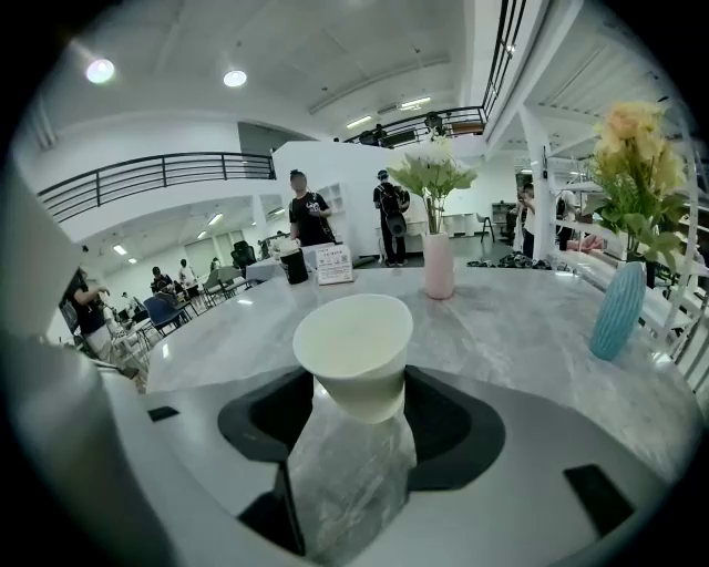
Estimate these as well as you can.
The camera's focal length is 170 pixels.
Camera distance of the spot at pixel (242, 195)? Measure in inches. 132 inches.
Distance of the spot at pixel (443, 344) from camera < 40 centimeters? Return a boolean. True
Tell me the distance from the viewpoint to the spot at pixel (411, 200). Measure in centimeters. 298 centimeters.
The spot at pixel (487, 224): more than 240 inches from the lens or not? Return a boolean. False
